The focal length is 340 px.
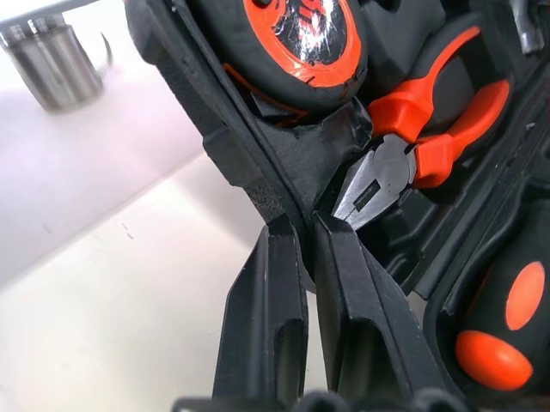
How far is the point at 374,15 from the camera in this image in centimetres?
11.7

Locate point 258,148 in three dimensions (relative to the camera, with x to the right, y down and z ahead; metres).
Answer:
(-0.004, -0.016, 0.090)

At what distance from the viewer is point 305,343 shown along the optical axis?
62 mm

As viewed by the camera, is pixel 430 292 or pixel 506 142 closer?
pixel 430 292

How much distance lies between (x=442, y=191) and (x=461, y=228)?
1.8cm

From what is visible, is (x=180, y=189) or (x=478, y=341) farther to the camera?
(x=180, y=189)

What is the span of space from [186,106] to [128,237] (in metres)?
0.123

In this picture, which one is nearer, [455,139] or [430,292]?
[430,292]

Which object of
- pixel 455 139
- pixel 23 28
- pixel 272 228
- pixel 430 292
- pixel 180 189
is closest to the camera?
pixel 272 228

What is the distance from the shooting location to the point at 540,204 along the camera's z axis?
0.446ft

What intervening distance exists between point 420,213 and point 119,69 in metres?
0.413

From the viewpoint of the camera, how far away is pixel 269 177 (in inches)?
3.61

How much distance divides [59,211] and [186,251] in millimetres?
111

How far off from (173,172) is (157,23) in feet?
0.534

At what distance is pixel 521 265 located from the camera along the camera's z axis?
11.8 cm

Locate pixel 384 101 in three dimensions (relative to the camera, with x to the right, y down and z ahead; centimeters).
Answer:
(4.2, -4.0, 12.7)

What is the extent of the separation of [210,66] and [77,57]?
13.82 inches

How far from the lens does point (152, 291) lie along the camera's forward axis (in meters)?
0.162

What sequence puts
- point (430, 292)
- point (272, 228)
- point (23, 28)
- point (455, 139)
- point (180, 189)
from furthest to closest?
point (23, 28), point (180, 189), point (455, 139), point (430, 292), point (272, 228)

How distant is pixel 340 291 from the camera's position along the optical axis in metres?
0.065

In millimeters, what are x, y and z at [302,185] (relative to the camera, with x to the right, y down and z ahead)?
(10, -7, 107)

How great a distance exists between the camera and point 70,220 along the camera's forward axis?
21.5cm

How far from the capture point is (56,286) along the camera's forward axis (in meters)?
0.178
